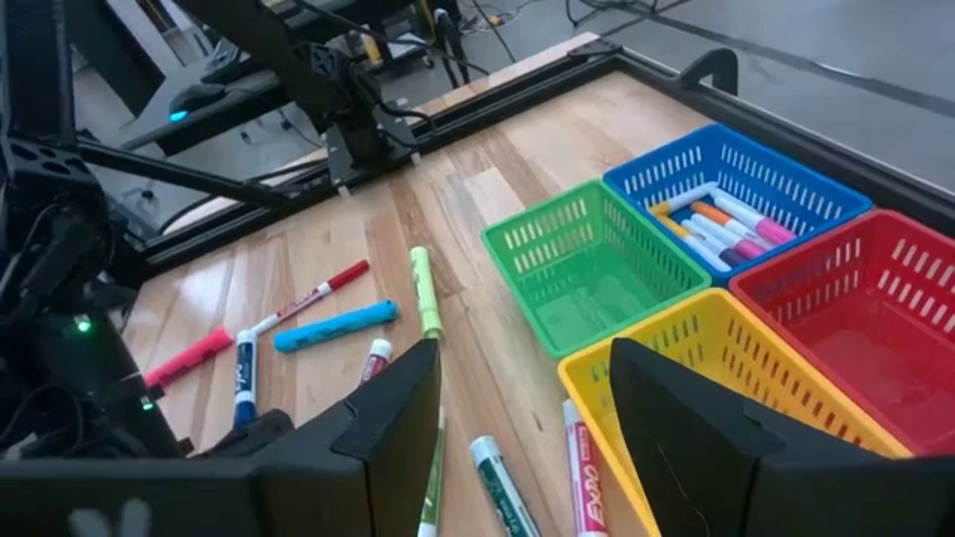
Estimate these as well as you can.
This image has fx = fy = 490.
> If the pink marker at <757, 223> and the yellow-green marker at <433, 319> were accidentally swapped, on which side of the yellow-green marker at <433, 319> would the pink marker at <757, 223> then be, left or right?
left
> Poking the yellow-green marker at <433, 319> so it drifts away from the pink marker at <757, 223>: right or left side, as the camera sees it?
right
> If the hand sits mid-frame, which side of it, right or left, has less room to spare because of the blue basket at <797, 196>?
right
